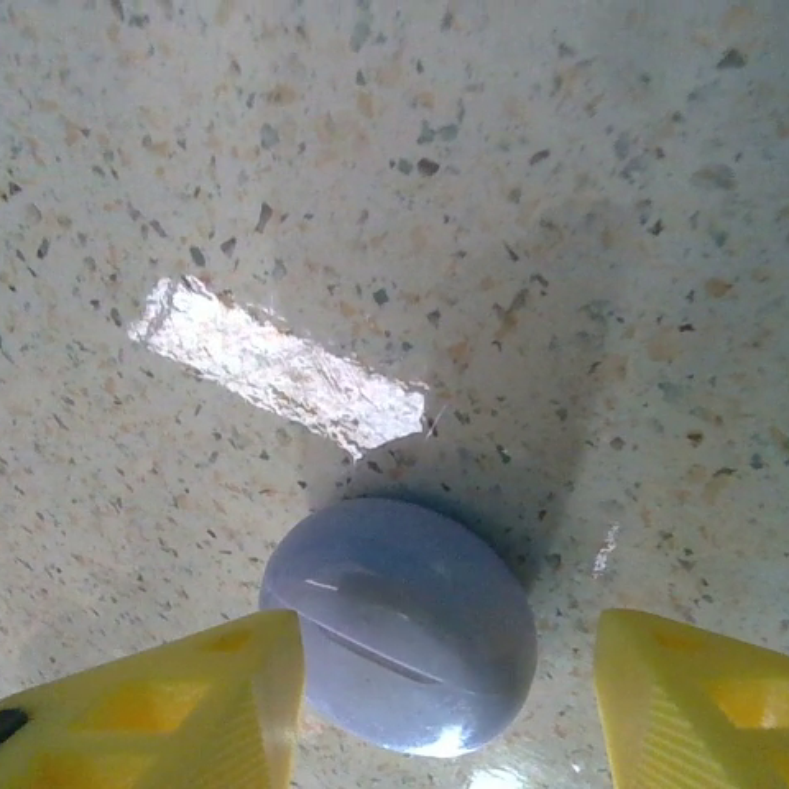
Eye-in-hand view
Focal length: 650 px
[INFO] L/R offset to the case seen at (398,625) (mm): 7 to the left
